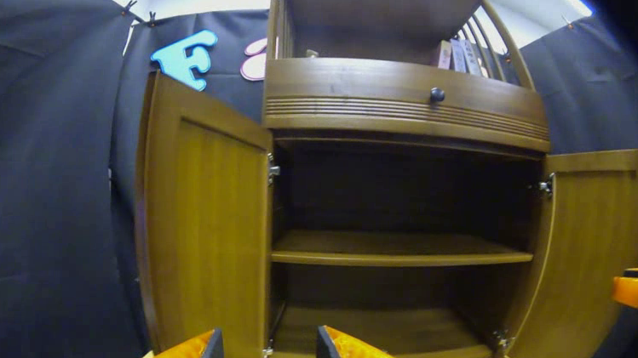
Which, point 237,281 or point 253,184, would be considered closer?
point 237,281

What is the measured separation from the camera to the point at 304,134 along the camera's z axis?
0.410 meters

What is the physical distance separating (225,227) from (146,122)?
0.533 ft

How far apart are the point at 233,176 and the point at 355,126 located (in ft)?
0.660

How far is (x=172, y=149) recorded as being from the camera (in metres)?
0.189

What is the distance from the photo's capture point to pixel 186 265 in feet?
0.665

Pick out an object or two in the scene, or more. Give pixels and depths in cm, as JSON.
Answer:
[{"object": "brown wooden shoe cabinet", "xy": [399, 103], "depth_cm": 40.5}]

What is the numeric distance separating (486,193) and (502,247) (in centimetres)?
22.8

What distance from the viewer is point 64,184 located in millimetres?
510

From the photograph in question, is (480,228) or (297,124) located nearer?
(297,124)

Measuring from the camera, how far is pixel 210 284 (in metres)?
0.242

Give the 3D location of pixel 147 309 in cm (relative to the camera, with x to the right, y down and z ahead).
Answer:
(-12.5, 10.8, 15.0)

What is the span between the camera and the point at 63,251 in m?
0.473

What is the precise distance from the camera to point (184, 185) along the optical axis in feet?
0.679

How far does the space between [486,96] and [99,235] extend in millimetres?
1041

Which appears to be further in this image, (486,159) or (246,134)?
(486,159)

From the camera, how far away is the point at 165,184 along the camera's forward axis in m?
0.181

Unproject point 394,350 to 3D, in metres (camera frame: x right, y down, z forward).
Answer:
(0.195, 0.435, 0.494)
